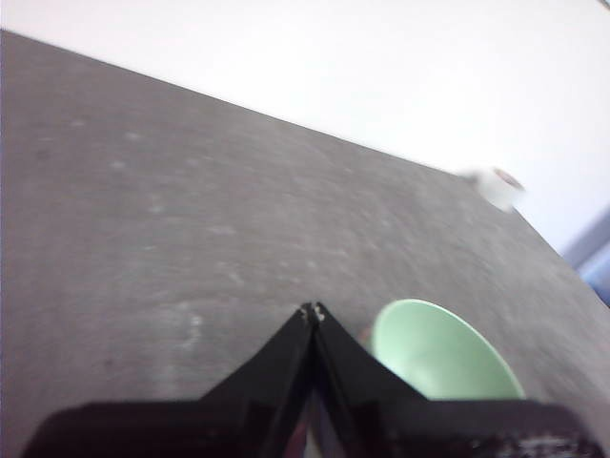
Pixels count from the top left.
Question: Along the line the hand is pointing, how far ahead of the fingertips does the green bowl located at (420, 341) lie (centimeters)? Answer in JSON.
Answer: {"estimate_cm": 23.8}

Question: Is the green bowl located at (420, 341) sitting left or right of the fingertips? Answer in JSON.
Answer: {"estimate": "right"}

